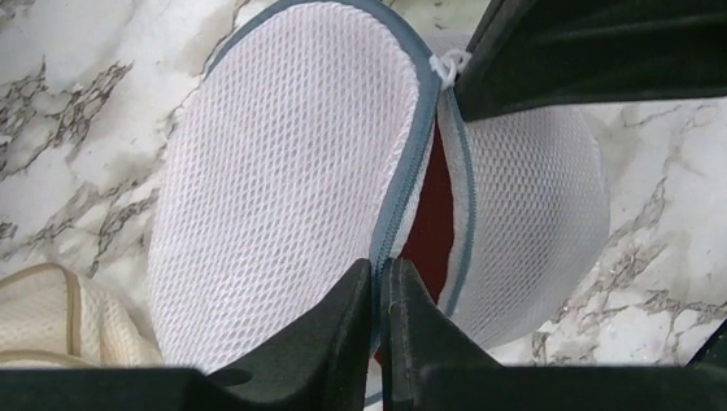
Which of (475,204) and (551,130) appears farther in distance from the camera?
(551,130)

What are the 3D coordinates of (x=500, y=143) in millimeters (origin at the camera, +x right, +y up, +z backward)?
(46, 21, -186)

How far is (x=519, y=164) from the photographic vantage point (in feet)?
0.632

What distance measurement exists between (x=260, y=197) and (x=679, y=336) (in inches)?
10.36

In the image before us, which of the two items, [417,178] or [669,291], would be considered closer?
[417,178]

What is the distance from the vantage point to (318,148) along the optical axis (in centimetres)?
19.5

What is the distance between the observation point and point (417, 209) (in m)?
0.166

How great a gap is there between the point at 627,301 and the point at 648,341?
0.085ft

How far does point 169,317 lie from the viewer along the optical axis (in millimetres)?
224

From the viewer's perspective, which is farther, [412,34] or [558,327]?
[558,327]

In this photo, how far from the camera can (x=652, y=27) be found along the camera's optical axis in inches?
5.09

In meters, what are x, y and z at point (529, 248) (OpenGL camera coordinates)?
(0.061, -0.016, -0.204)

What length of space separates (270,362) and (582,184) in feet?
0.590

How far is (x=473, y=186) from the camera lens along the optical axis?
0.176 m

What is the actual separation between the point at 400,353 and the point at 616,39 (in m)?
0.105

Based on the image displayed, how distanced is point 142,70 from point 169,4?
4.7 cm

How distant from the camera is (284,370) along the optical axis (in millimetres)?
78

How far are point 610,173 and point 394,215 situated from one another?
0.764 ft

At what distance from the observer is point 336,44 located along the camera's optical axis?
7.70 inches

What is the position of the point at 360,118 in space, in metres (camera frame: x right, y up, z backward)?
(-0.001, 0.029, -0.185)

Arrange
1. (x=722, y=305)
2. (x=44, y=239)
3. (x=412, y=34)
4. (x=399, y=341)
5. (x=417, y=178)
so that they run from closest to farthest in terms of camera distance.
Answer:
(x=399, y=341), (x=417, y=178), (x=412, y=34), (x=722, y=305), (x=44, y=239)

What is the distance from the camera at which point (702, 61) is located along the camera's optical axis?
0.439ft

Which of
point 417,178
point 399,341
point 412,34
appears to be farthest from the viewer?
point 412,34
